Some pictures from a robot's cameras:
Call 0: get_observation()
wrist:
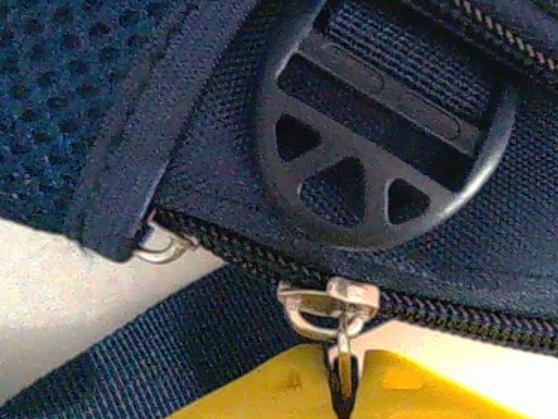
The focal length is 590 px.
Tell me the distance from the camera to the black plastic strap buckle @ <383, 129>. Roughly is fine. around 84 mm
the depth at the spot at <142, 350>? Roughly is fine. around 110 mm
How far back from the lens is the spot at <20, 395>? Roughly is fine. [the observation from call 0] around 113 mm
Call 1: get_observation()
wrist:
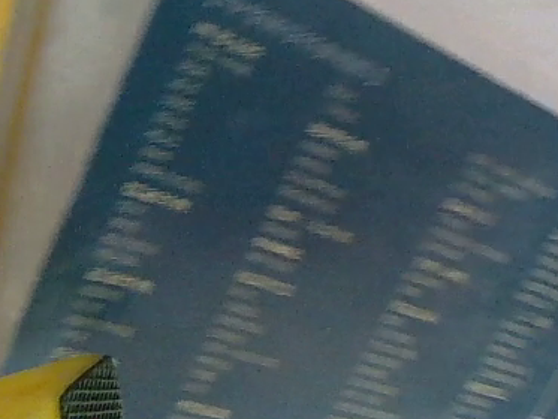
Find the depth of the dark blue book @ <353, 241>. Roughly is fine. around 126 mm
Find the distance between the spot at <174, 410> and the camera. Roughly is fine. around 134 mm
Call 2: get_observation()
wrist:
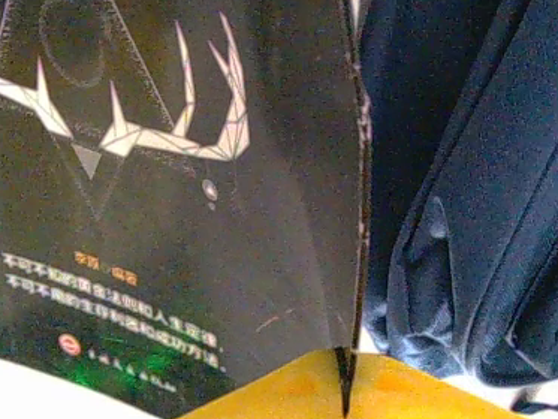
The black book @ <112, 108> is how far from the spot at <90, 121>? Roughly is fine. around 7 mm
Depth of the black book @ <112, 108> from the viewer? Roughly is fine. around 143 mm
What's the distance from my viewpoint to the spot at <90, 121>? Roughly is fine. around 146 mm
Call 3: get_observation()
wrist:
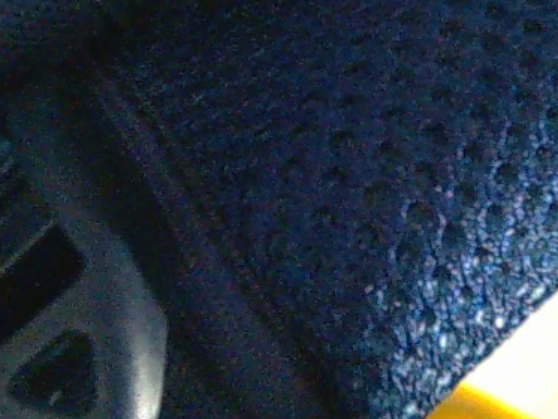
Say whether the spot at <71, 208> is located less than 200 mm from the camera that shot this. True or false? true
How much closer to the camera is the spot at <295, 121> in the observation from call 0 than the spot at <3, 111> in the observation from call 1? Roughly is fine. 27 mm
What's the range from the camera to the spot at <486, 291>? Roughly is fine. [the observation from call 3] around 61 mm
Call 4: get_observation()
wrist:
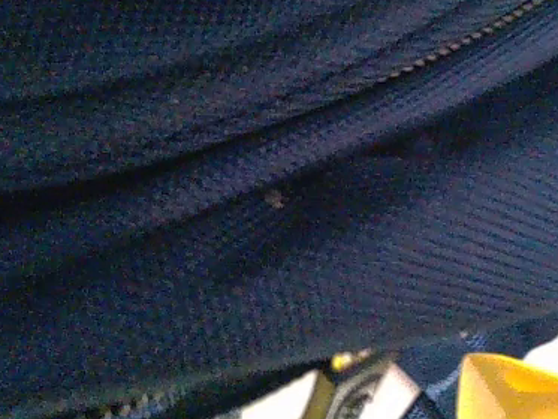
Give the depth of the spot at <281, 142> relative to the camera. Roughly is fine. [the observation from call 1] around 113 mm
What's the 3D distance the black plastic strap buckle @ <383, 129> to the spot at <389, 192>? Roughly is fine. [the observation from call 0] around 9 mm
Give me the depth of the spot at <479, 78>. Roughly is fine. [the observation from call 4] around 64 mm
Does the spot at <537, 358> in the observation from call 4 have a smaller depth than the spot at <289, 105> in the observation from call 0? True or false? false
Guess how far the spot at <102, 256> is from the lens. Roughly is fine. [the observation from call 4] around 64 mm
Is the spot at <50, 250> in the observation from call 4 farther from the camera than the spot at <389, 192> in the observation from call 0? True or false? false
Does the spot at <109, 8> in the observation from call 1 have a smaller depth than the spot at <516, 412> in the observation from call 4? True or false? false
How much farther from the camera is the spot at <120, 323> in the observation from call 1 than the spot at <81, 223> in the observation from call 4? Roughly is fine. 59 mm
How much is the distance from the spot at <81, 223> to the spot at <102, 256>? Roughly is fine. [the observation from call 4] around 4 mm
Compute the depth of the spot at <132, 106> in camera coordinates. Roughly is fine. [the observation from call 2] around 142 mm
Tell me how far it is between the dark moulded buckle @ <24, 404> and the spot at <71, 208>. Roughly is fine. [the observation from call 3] around 19 mm
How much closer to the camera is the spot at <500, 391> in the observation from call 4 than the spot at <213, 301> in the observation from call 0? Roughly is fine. 35 mm
